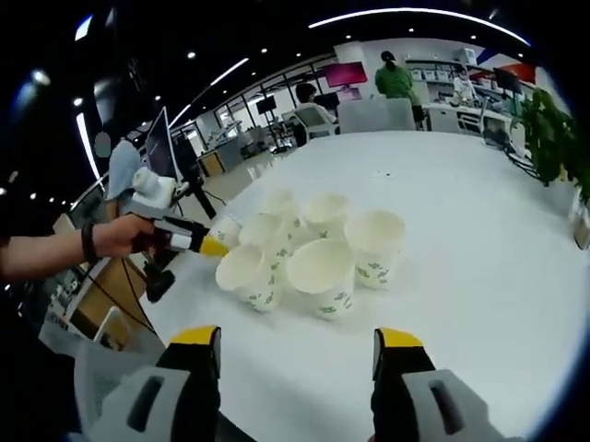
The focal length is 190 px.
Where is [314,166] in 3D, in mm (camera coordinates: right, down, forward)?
(68, -262, 676)

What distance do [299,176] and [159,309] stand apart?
57.4 cm

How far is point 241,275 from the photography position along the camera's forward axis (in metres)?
0.234

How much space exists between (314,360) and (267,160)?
13.210 feet

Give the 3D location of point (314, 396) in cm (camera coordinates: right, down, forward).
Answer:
(2.0, 17.1, 15.4)

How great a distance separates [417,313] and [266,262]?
0.198 m

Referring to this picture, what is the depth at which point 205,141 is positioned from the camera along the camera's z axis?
4.514 meters

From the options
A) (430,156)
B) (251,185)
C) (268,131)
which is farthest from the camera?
(268,131)

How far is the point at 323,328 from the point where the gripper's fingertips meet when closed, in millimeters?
111

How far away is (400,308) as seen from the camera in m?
0.202

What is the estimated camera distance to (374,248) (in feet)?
0.627

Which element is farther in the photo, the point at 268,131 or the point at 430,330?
the point at 268,131

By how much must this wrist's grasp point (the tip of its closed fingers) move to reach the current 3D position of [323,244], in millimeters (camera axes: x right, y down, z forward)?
(20, -47, 96)

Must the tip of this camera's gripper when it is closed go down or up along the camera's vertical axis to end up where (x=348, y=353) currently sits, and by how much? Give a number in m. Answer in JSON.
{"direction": "down", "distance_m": 0.076}

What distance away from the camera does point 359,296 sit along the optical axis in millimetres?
238

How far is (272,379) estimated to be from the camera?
182mm

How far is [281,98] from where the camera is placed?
3782 mm

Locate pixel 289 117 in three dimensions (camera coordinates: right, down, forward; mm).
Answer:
(-155, -2580, 3576)

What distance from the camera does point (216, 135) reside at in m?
3.936

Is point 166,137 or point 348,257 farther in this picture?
point 166,137

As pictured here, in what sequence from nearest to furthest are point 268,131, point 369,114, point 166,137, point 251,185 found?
point 166,137
point 251,185
point 369,114
point 268,131

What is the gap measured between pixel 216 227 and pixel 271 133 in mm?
4401

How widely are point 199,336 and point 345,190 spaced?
45.0cm

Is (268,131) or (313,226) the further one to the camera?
(268,131)

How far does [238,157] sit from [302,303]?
15.292 feet

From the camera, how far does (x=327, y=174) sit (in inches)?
22.52

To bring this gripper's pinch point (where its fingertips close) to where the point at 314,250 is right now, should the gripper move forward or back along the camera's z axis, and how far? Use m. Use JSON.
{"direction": "forward", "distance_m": 0.097}
